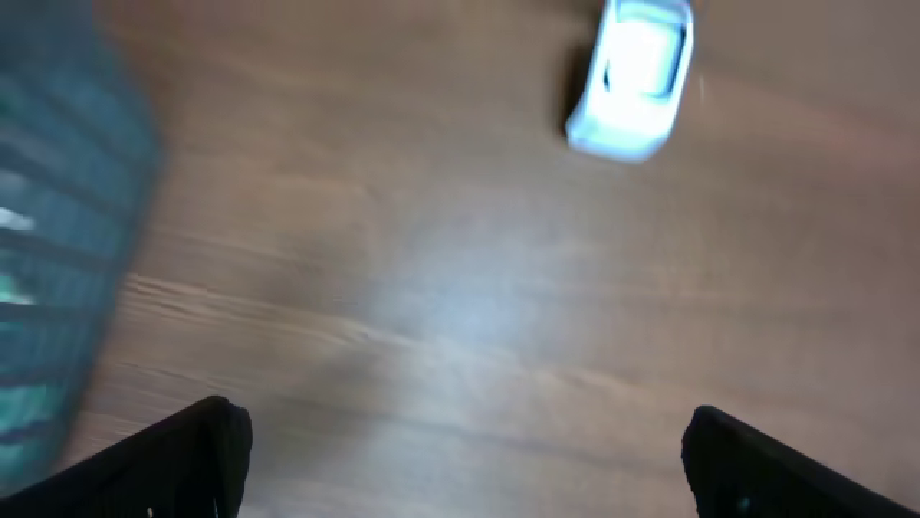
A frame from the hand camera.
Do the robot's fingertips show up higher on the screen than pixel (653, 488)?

Yes.

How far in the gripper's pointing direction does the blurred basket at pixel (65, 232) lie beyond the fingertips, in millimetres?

182 mm.

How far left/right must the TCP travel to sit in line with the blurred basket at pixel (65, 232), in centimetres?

Left: 23.5 cm.

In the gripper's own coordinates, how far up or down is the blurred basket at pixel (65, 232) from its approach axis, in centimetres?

Down: 3.4 cm.

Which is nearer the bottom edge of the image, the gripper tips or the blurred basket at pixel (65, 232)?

The gripper tips.

